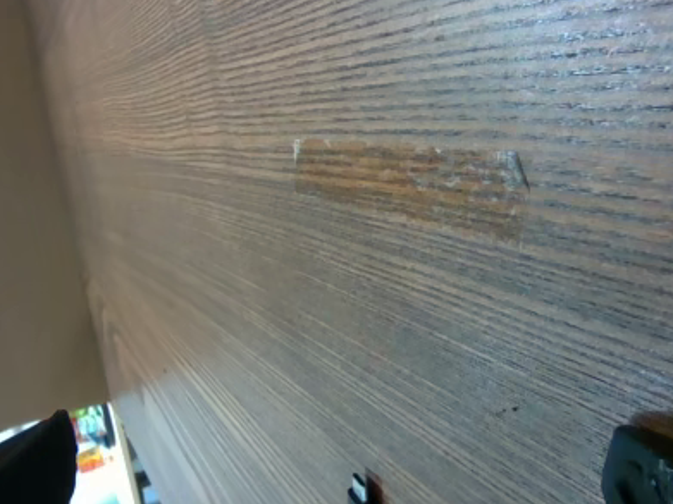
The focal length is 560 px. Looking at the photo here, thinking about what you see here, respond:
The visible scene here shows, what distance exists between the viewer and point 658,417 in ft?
0.286

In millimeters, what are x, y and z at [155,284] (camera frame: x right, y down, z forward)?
(-124, 22, 386)

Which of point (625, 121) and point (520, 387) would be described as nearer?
point (625, 121)

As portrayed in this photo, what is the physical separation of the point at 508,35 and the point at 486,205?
3.1 centimetres

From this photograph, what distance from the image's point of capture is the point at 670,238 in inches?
3.11

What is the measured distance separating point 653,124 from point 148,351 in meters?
0.448

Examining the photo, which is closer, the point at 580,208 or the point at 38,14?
the point at 580,208

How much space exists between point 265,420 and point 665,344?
0.648 feet

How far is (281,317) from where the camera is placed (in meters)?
0.209

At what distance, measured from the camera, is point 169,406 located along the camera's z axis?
44.7 cm

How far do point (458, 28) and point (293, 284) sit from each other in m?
0.111

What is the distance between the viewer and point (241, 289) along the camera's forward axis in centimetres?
24.0

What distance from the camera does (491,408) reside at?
12.1 centimetres

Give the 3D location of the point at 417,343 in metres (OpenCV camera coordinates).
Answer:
(0.020, 0.023, 0.138)

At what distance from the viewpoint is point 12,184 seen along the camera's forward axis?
0.751 metres

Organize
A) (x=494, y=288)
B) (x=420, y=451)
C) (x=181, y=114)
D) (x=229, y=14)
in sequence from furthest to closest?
(x=181, y=114) → (x=229, y=14) → (x=420, y=451) → (x=494, y=288)

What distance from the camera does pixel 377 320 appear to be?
0.499 feet

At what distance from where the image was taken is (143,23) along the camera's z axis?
271mm

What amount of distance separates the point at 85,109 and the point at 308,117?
15.07 inches

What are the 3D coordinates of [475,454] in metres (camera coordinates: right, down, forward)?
(0.032, 0.047, 0.129)

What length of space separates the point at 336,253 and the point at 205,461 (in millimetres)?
275

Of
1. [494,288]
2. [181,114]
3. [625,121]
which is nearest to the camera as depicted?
[625,121]
